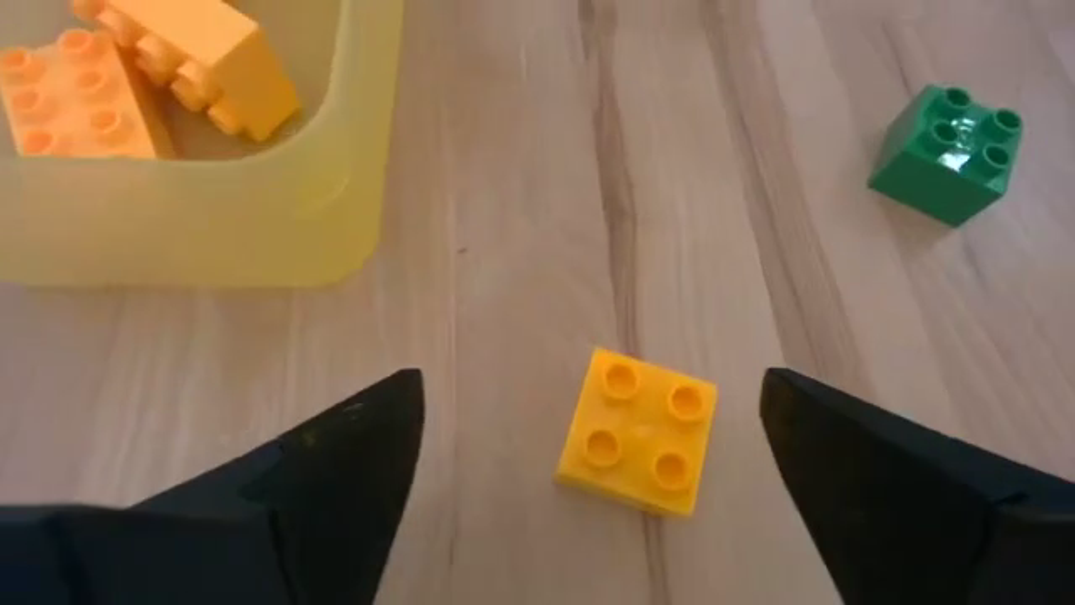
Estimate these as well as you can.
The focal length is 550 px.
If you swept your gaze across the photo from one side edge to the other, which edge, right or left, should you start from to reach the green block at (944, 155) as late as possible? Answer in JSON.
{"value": "left"}
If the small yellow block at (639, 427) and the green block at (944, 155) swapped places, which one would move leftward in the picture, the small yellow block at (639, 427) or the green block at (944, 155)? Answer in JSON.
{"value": "the green block"}
